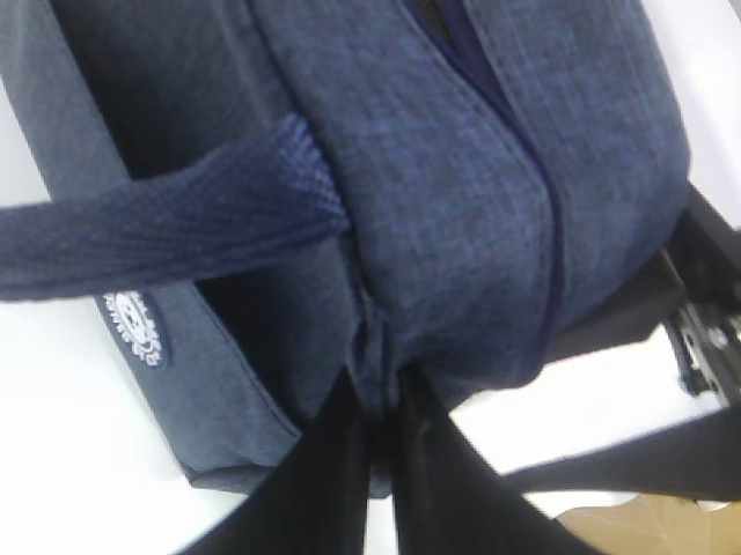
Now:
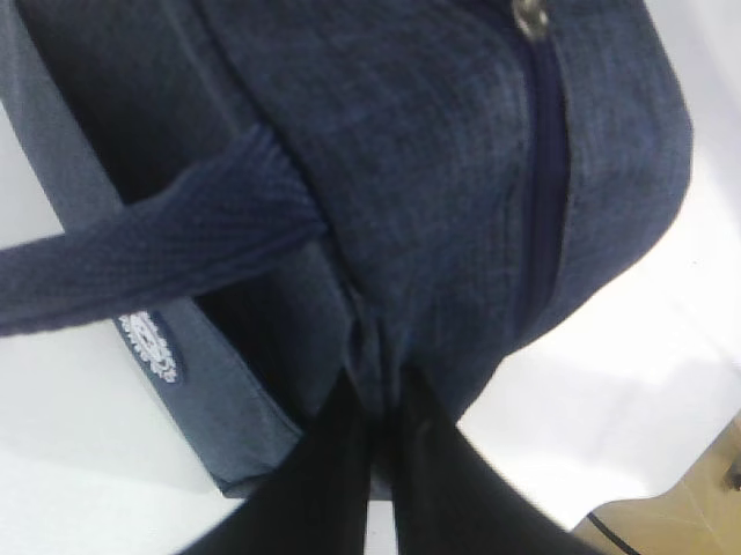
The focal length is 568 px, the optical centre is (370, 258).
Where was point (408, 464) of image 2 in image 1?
on the gripper
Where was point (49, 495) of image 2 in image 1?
[15, 470]
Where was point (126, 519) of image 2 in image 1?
[93, 498]
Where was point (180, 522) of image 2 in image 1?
[147, 503]
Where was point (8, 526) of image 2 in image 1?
out of view
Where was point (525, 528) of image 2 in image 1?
on the gripper
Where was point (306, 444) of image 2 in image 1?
on the gripper
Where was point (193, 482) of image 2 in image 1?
[163, 464]
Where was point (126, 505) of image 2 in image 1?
[94, 484]
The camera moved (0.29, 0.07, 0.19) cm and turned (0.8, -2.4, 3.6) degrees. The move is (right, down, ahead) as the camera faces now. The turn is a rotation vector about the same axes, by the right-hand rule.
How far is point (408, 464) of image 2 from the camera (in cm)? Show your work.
Same point in image 1: it moves with the camera, so can't triangulate
Depth ≈ 8.4 cm
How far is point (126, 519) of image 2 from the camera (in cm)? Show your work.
Same point in image 1: (93, 498)
Lens distortion: small
Without the rotation = (93, 498) rotated by (-0.8, 2.4, -3.6) degrees = (136, 519)
Disparity in x = 136 − 126 = 10 px
Pixels from centre = 136 − 370 = -234 px
Depth = (focal length × move right − pixels from centre × move ahead) / disparity = (568 × 0.29 − (-234) × 0.19) / 10 = (164.72 − (-44.46)) / 10 = 209.18 / 10 = 20.9 cm
